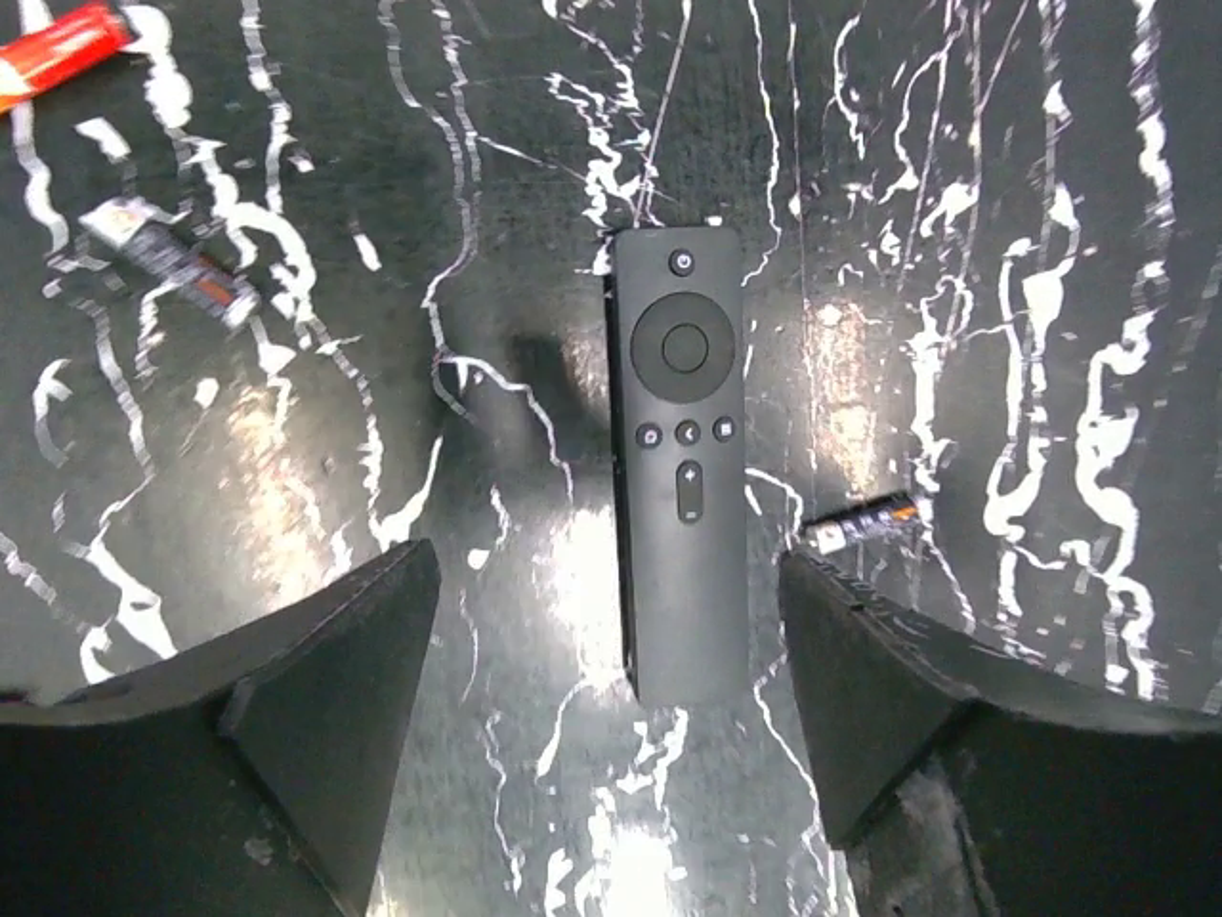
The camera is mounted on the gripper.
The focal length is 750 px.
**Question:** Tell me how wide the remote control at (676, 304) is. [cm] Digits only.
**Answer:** 4.0

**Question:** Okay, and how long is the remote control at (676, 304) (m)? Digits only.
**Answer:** 0.148

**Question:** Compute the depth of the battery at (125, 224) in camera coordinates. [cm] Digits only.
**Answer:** 18.7

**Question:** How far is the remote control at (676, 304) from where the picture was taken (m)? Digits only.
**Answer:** 0.218

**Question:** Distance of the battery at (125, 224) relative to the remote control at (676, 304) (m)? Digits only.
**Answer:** 0.147

